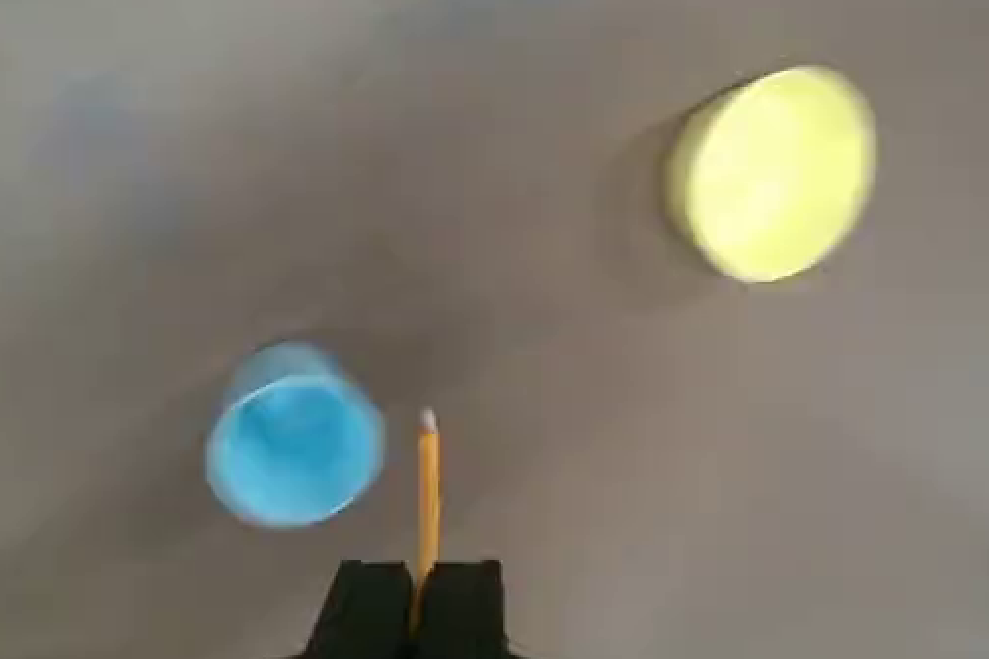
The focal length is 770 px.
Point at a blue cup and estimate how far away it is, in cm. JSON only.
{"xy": [295, 452], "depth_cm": 42.2}
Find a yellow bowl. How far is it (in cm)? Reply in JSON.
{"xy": [772, 162], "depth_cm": 47.3}
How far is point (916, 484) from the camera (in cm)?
62.9
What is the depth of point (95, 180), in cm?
36.5
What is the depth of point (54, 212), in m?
0.364
